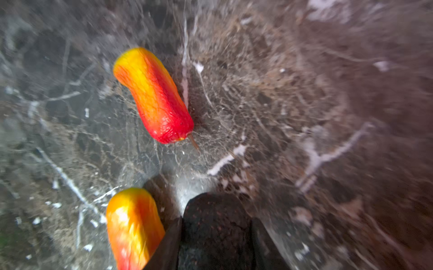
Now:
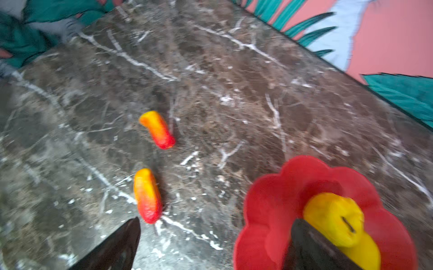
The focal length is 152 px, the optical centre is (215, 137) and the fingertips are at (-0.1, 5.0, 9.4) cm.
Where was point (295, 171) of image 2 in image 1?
out of view
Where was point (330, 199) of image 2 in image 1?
out of view
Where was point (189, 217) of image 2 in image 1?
out of view
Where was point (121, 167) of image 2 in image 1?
[100, 171]
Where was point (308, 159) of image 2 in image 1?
out of view
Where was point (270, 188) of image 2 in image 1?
out of view
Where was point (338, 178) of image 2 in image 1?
out of view
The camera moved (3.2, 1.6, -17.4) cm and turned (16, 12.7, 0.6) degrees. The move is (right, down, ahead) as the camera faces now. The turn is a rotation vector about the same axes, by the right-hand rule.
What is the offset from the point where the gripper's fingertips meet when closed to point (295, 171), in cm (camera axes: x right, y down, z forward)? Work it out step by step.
Match in image 1: out of view, so can't triangulate
Estimated depth: about 25.7 cm
Right of the camera: about 13.7 cm
Down from the camera: about 5.3 cm
From the fingertips = (right, down, depth) - fingertips = (13.7, 5.3, 25.7) - (-0.1, 5.0, 9.4) = (13.8, 0.3, 16.3) cm
Between the fingers? no
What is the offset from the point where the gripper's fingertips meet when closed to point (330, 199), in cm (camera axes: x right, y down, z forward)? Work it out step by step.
Match in image 1: out of view, so can't triangulate
Estimated depth: about 22.8 cm
Right of the camera: about 17.3 cm
Down from the camera: about 8.7 cm
From the fingertips = (right, down, depth) - fingertips = (17.3, 8.7, 22.8) - (-0.1, 5.0, 9.4) = (17.4, 3.7, 13.4) cm
Between the fingers? no
